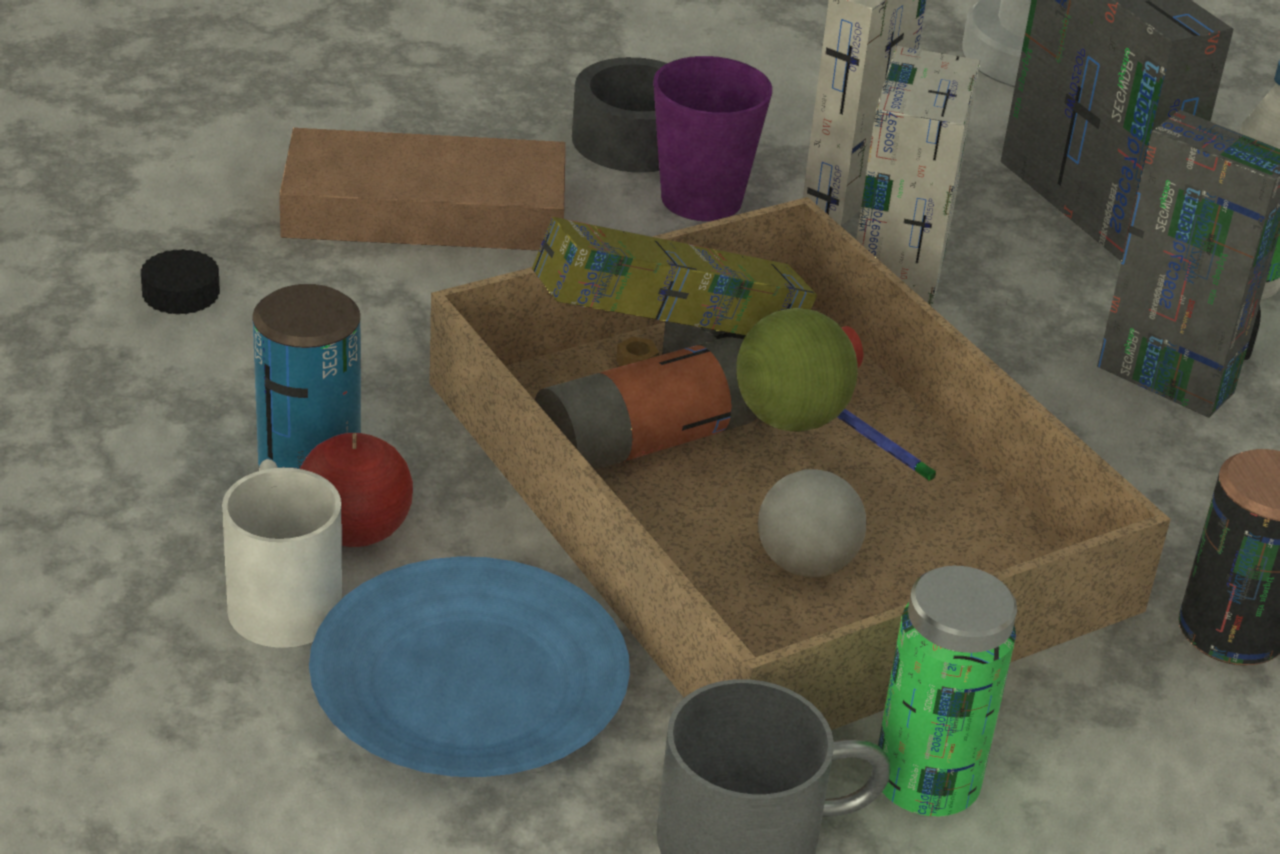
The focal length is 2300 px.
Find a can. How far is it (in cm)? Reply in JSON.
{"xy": [305, 371], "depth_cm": 140.6}
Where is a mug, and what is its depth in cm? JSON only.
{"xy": [754, 758], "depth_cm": 128.1}
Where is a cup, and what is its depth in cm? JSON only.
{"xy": [708, 141], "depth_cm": 170.7}
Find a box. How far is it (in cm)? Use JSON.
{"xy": [1106, 100], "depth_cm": 172.5}
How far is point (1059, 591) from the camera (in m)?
1.372
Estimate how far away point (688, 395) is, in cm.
149.3
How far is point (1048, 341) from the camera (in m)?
1.665
